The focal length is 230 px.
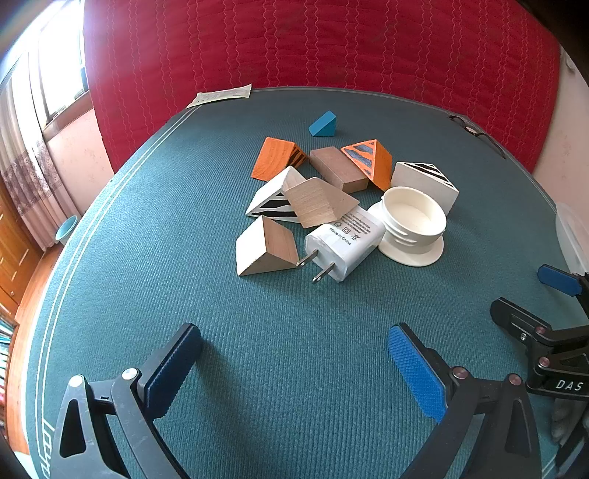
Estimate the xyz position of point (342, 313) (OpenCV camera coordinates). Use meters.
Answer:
(0.025, 0.029, 0.120)

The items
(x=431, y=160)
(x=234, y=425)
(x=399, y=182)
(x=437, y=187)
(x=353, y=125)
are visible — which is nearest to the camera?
(x=234, y=425)

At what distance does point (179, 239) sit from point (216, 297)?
61 millimetres

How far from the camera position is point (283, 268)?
0.135 metres

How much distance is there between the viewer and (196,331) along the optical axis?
0.104 metres

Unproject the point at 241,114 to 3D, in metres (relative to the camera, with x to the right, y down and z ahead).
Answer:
(-0.091, -0.243, 0.317)

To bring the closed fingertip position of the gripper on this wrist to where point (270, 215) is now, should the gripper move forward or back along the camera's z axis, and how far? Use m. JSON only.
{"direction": "forward", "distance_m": 0.027}

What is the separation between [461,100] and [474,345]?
2.333 ft

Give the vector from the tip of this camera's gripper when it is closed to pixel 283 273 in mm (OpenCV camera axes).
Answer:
(-7, -26, 5)

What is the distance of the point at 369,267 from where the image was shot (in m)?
0.137

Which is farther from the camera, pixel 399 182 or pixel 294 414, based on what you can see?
pixel 399 182

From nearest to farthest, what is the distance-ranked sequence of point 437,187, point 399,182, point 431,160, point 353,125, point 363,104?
1. point 437,187
2. point 399,182
3. point 431,160
4. point 353,125
5. point 363,104

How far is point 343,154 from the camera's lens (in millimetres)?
194

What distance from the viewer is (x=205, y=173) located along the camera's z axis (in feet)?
0.669

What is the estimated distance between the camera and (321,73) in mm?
429

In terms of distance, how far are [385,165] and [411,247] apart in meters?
0.083

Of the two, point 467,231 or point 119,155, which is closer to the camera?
point 467,231

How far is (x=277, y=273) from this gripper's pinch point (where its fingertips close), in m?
0.029

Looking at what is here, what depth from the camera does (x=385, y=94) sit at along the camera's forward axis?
1.450ft

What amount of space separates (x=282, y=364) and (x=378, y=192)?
0.156 meters

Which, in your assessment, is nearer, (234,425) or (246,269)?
(234,425)

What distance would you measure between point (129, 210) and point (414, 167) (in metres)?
0.264

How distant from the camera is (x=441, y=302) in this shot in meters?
0.120

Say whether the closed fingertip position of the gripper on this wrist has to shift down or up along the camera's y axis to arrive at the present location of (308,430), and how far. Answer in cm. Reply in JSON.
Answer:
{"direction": "down", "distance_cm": 4.4}

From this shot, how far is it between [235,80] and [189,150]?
38.1 centimetres

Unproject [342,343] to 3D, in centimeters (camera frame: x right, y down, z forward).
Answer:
(2.4, 4.3, 11.0)

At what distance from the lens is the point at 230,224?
0.160 m
